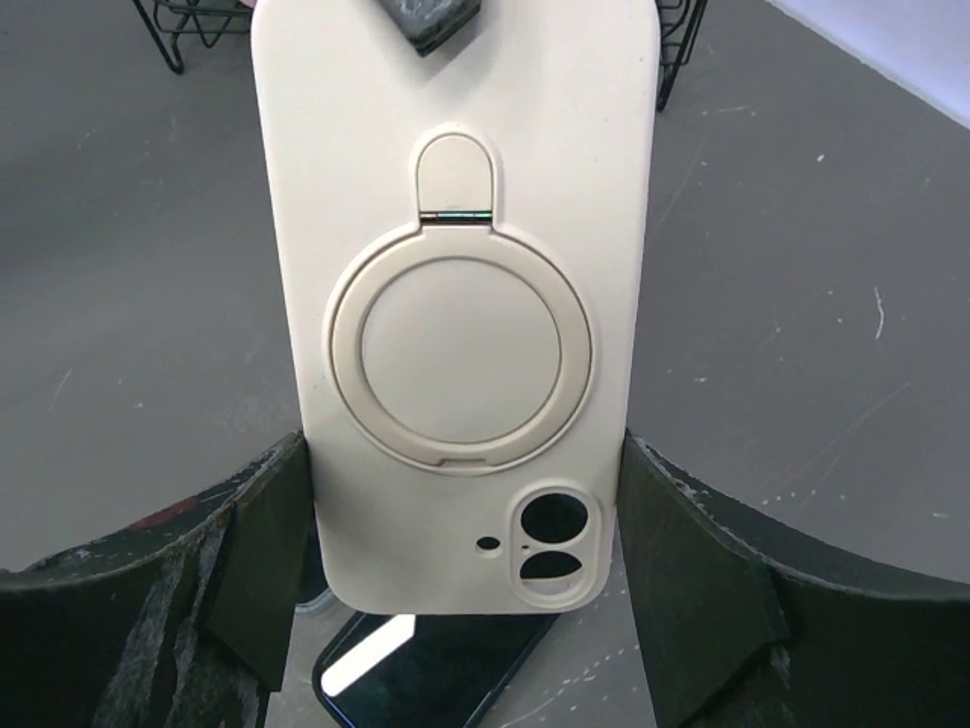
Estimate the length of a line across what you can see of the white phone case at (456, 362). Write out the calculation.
True size ≈ 13.1 cm
Opposite edges: (456, 37), (456, 613)
Apparent size = 613 - 37 = 576 px
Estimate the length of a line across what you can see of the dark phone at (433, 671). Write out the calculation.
True size ≈ 9.4 cm
Opposite edges: (314, 671), (516, 671)
Apparent size = 516 - 314 = 202 px
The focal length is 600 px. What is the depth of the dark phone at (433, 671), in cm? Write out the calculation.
Distance = focal length × true size / apparent size = 600 × 9.4 / 202 = 27.9 cm
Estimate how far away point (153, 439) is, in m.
0.333
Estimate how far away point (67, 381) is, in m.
0.347
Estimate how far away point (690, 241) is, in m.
0.403
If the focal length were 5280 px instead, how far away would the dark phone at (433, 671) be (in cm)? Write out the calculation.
Distance = focal length × true size / apparent size = 5280 × 9.4 / 202 = 245.7 cm
